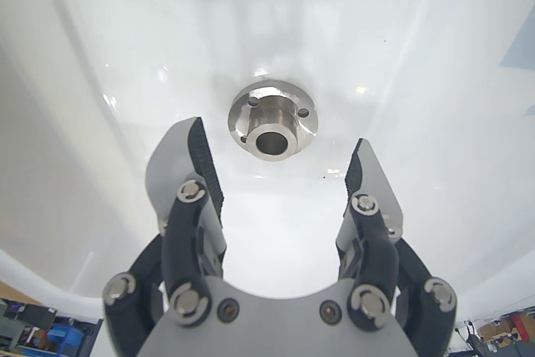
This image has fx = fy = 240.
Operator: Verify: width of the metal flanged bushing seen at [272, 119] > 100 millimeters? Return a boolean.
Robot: false
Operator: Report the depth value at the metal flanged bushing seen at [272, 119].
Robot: It's roughly 13 centimeters from the lens.
